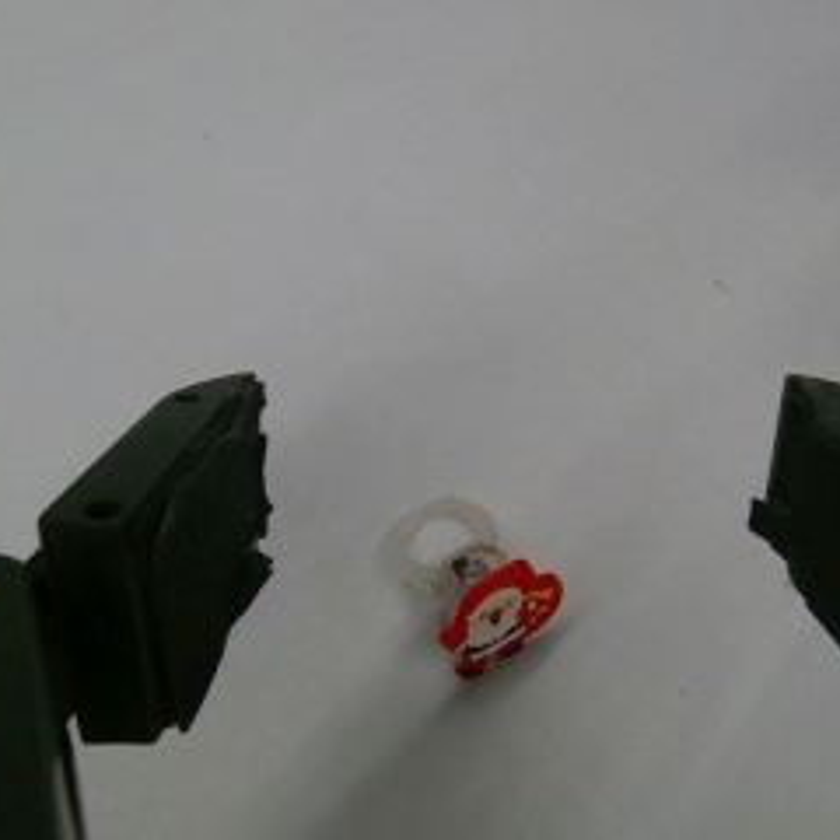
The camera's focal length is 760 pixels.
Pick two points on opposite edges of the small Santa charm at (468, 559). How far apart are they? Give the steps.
Physical span: about 3.5 cm
Edge pixels: (435, 503), (521, 648)
Span in pixels = sqrt((521 - 435)^2 + (648 - 503)^2) = 169 px
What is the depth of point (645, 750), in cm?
14.1
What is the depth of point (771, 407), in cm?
18.5
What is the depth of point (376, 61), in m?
0.233
